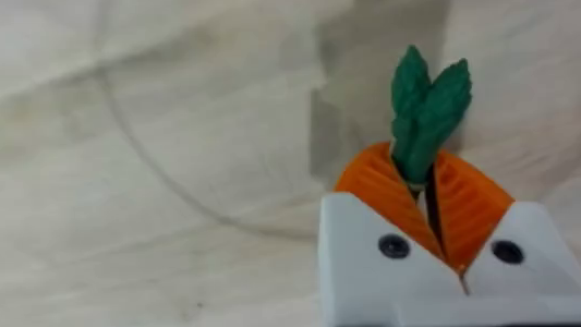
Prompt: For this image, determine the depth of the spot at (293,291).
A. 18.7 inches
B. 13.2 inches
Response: B. 13.2 inches

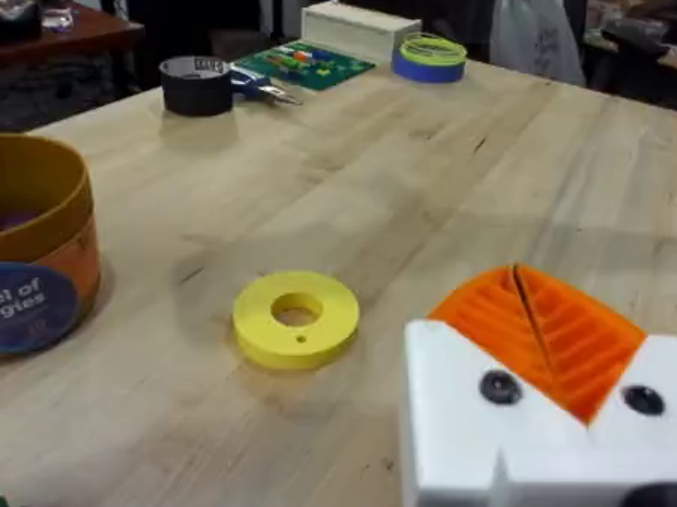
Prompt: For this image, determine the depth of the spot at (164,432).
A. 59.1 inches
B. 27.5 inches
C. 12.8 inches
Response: C. 12.8 inches

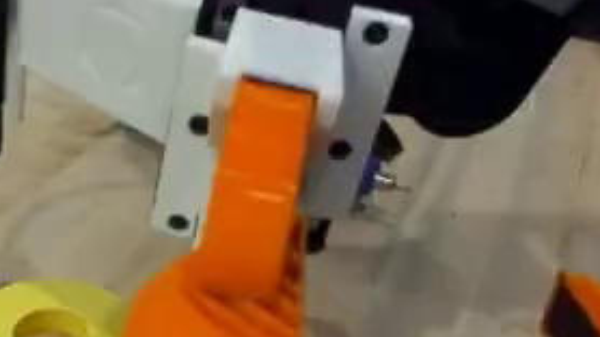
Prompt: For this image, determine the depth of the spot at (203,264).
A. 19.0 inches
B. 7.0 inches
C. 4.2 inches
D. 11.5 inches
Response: B. 7.0 inches

